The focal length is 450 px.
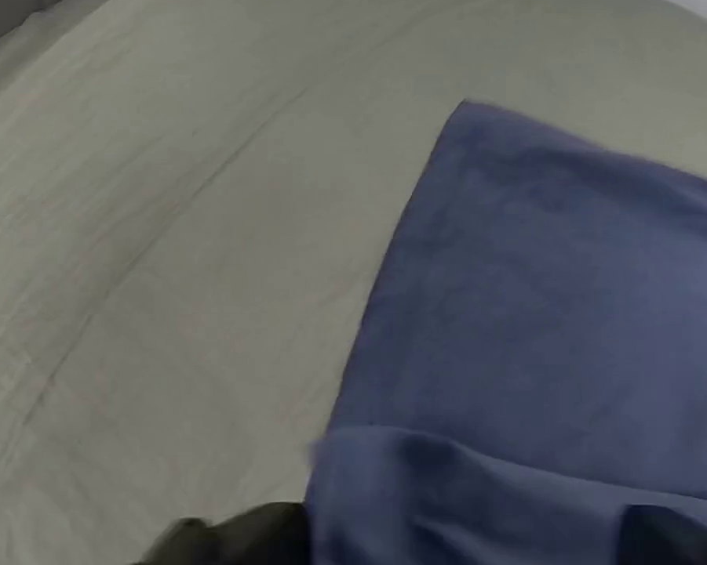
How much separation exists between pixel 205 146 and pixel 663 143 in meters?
0.305

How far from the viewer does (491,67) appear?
303mm

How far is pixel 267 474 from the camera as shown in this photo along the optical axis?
0.143m

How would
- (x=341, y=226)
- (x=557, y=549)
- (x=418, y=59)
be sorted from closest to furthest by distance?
(x=557, y=549) < (x=341, y=226) < (x=418, y=59)

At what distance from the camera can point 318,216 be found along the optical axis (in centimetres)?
20.9

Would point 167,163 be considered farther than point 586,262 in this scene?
Yes

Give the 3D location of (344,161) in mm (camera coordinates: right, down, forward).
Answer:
(-7, -63, 231)

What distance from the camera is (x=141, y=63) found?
310 mm

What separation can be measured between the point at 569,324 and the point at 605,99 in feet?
0.728

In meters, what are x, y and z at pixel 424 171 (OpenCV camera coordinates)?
(0.035, -0.058, 0.227)

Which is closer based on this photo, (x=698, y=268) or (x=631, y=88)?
(x=698, y=268)

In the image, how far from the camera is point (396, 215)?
20.9cm

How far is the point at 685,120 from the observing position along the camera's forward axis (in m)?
0.285

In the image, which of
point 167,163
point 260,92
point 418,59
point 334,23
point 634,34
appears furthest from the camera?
point 634,34

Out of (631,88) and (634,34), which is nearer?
(631,88)

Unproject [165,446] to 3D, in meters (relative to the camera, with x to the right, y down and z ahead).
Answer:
(-0.070, 0.056, 0.148)

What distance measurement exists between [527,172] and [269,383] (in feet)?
0.571

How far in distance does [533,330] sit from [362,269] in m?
0.077

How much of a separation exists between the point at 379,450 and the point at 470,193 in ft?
0.445

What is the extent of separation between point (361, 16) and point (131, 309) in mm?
309

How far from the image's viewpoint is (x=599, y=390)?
6.10 inches

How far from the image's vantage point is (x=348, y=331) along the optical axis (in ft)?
0.570

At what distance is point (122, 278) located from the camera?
0.626ft
